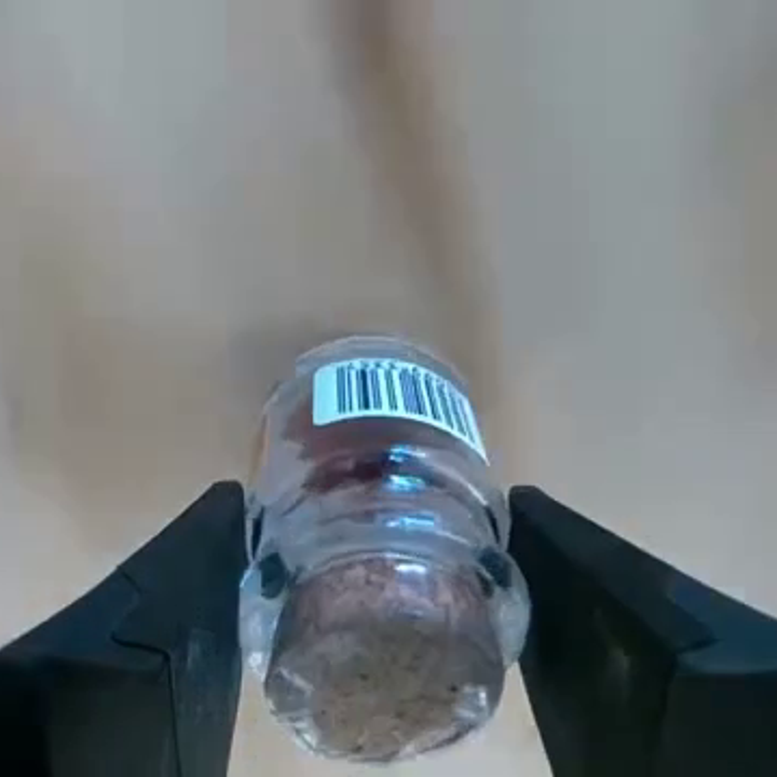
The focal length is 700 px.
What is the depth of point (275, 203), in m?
0.105
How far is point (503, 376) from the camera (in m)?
0.114
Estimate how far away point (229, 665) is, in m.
0.085
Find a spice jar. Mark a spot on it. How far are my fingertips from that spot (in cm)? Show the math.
Where the fingertips would meet: pixel (376, 511), depth ≈ 10.9 cm
Spice jar: pixel (385, 603), depth ≈ 7.1 cm
Forward = object depth − fingertip depth = 7.1 − 10.9 = -3.8 cm
Right of the fingertips ≈ -0.3 cm
Down from the fingertips ≈ 0.3 cm
Total distance = √(forward² + right² + down²) = √((-3.8)² + (-0.3)² + 0.3²) = 3.8 cm
